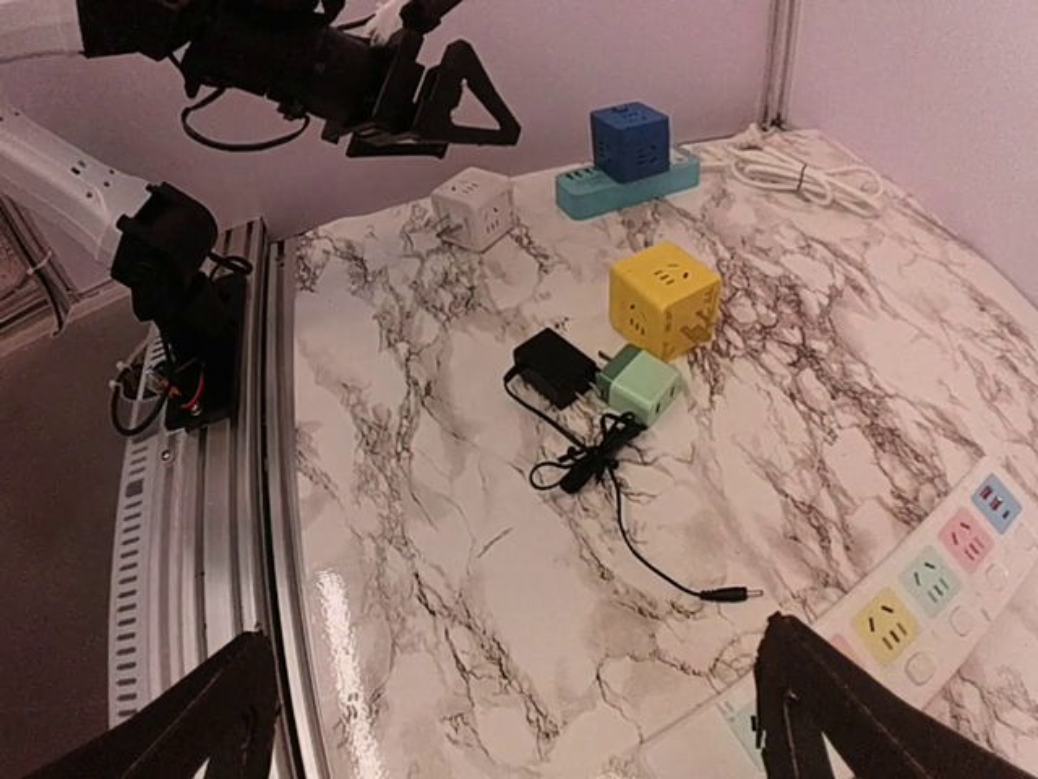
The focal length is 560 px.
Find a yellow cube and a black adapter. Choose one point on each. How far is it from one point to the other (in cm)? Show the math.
Yellow cube: pixel (665, 296), depth ≈ 36.0 cm
Black adapter: pixel (553, 365), depth ≈ 37.8 cm
Gap in the image plane ≈ 8.7 cm
Depth gap = 37.8 - 36.0 = 1.8 cm
Total distance = sqrt(gap in the image plane^2 + depth gap^2) = sqrt(8.7^2 + 1.8^2) = 8.9 cm
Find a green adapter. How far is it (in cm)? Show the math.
Pixel: (639, 385)
Opposite edges: (607, 367), (668, 403)
Apparent size = sqrt((668 - 607)^2 + (403 - 367)^2) = 71 px
Actual size ≈ 4.7 cm
Depth = focal length * actual size / apparent size = 560 * 4.7 / 71 = 37.1 cm
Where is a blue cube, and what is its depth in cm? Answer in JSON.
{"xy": [628, 133], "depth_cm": 47.4}
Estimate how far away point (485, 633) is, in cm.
28.9
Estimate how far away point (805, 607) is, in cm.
27.1
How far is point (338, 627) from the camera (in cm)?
29.8
